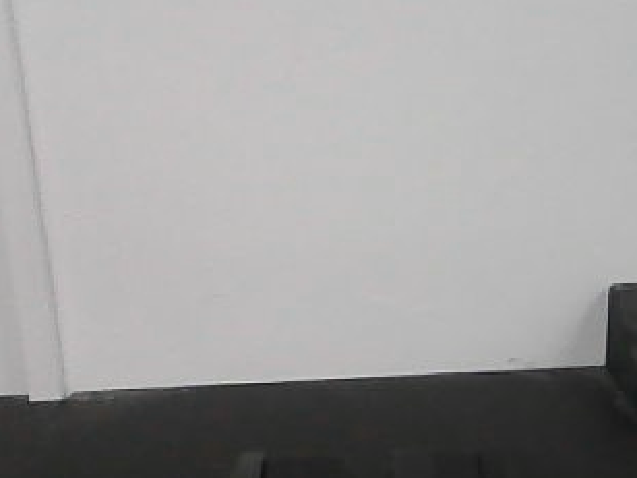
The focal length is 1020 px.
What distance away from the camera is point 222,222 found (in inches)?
29.54

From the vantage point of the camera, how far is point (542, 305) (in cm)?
76.4

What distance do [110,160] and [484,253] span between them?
0.919ft

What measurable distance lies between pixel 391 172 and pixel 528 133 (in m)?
0.102

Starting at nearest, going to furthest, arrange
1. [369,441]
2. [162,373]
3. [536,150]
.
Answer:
[369,441] → [536,150] → [162,373]

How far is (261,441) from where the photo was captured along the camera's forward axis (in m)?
0.693

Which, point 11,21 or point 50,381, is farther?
point 50,381

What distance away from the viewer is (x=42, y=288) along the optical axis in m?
0.761

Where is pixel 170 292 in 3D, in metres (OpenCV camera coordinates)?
(-0.110, 0.040, 0.765)

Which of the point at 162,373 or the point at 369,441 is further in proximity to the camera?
the point at 162,373

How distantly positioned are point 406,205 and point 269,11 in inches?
6.61

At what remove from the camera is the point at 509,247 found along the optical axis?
75.2 centimetres

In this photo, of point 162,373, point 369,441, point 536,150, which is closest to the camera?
point 369,441

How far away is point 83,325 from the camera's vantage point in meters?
0.773

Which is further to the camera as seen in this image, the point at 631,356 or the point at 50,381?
the point at 50,381

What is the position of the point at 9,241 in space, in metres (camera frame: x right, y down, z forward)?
(-0.223, 0.002, 0.753)

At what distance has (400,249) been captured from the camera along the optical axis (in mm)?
754

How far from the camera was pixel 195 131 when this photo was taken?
28.88 inches

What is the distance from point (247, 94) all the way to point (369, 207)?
0.392 ft

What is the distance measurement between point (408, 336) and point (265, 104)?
0.204 m

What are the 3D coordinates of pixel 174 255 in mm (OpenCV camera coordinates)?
(-105, 12, 758)

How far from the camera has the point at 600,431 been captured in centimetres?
67.9

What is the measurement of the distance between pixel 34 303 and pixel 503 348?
352mm
